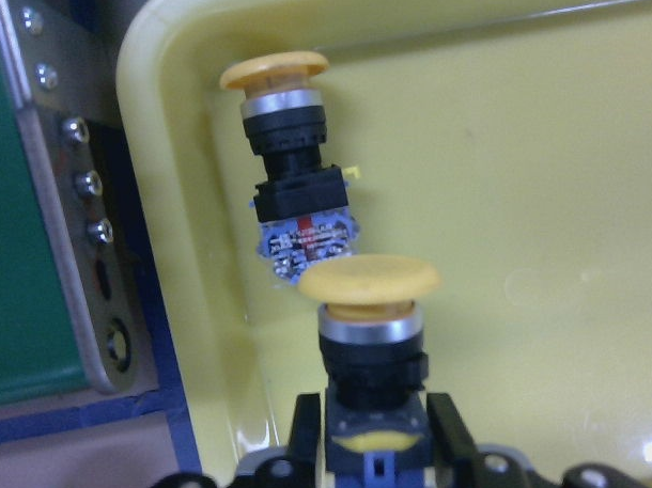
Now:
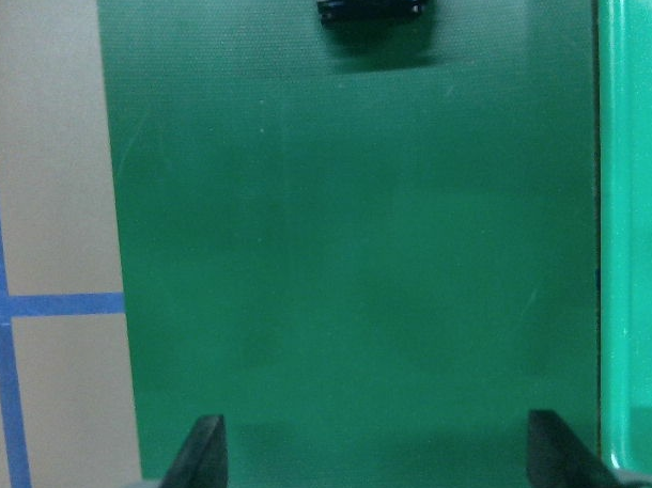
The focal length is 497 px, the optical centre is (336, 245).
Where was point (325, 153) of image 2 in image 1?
out of view
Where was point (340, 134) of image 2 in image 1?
out of view
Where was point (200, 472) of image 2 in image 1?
on the gripper
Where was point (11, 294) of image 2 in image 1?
out of view
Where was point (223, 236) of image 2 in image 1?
out of view
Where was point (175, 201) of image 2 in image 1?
out of view
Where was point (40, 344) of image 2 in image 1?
out of view
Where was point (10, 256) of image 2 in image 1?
out of view
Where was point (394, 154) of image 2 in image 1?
out of view
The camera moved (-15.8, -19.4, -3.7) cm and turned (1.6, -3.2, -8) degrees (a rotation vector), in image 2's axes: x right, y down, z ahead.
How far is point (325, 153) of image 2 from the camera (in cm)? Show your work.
Same point in image 1: out of view, so can't triangulate
Depth ≈ 15.6 cm
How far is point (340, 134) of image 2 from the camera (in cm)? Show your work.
Same point in image 1: out of view, so can't triangulate
Depth ≈ 15.5 cm
